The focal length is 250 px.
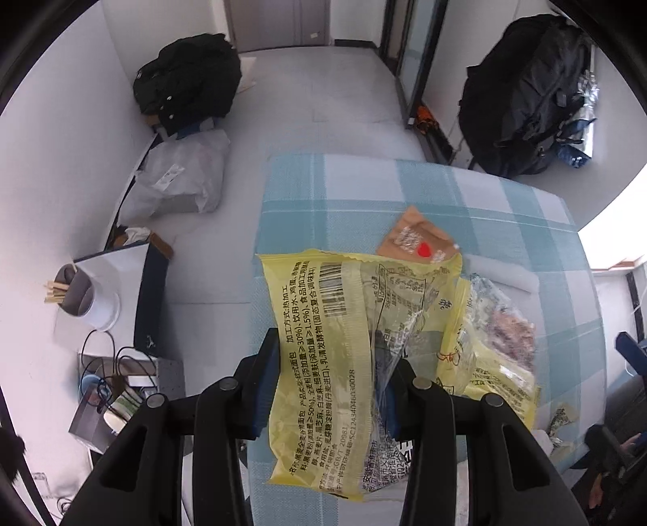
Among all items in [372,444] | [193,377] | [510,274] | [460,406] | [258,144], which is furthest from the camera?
[258,144]

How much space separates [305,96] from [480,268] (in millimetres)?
1254

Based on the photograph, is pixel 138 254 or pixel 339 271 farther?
pixel 138 254

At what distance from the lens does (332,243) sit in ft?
0.67

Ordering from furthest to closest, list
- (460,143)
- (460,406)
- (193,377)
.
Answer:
(460,143) → (193,377) → (460,406)

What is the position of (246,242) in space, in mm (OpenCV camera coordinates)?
(-219, -98, 688)

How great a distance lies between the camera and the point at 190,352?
0.57m

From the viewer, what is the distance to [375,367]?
99 mm

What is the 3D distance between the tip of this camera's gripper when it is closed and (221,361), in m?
0.53

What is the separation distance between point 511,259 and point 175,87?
0.97 m

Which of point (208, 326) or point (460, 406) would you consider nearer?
point (460, 406)

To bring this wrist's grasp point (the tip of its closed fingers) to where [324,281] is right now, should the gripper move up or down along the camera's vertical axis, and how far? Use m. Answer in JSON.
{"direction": "up", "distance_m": 0.032}

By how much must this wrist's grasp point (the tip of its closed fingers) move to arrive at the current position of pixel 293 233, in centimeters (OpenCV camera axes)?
(-2.4, -7.1, 7.6)

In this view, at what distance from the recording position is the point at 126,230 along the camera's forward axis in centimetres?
52.6

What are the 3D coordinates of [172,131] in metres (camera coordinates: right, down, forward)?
(-0.580, -0.558, 0.711)

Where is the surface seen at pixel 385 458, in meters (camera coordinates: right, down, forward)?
(0.030, 0.085, 0.091)

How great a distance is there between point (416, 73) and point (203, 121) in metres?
0.97

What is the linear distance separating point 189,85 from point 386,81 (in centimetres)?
117.3

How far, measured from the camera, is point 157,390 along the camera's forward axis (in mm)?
416

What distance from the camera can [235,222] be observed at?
71.3 cm

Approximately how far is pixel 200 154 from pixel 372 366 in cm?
83.0

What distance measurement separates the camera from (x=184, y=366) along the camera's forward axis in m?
0.55

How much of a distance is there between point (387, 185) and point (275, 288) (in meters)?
0.17

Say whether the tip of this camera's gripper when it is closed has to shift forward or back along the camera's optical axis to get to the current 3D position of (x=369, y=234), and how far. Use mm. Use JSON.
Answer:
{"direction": "forward", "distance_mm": 78}

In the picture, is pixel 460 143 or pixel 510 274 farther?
pixel 460 143

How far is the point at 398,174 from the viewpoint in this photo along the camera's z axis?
0.23m

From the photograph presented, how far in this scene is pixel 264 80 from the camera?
1126mm
